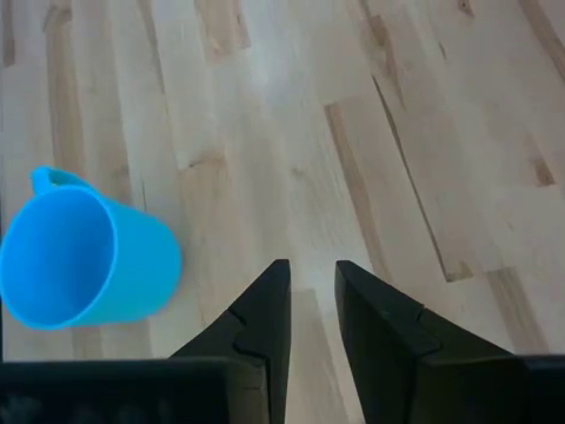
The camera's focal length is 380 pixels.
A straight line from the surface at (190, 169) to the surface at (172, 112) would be 0.059 meters long.
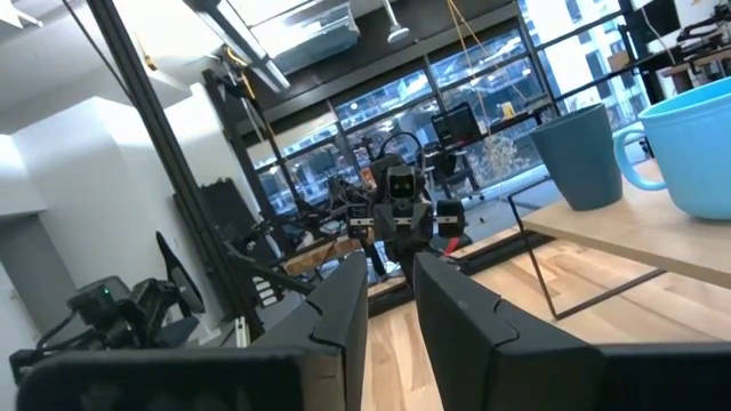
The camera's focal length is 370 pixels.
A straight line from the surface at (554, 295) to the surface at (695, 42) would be 4.059 meters long.
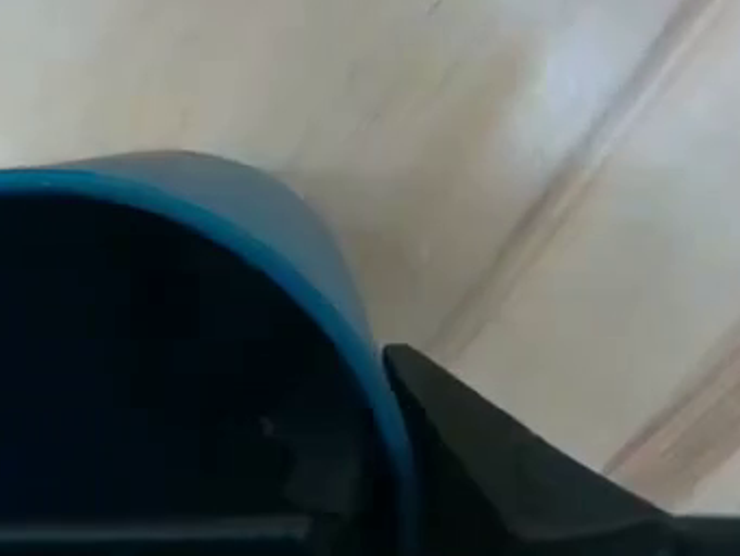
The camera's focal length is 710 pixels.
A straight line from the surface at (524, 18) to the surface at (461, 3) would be 0.014 meters long.
